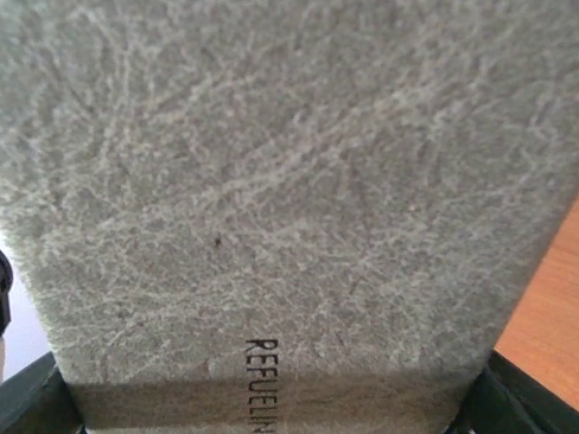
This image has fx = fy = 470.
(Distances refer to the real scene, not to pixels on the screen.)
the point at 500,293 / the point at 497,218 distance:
0.013 m.
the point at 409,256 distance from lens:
0.060 m.
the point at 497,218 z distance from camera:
0.057 m.
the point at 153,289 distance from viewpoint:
0.060 m.
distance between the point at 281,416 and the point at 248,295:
0.029 m.
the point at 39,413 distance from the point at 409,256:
0.052 m.
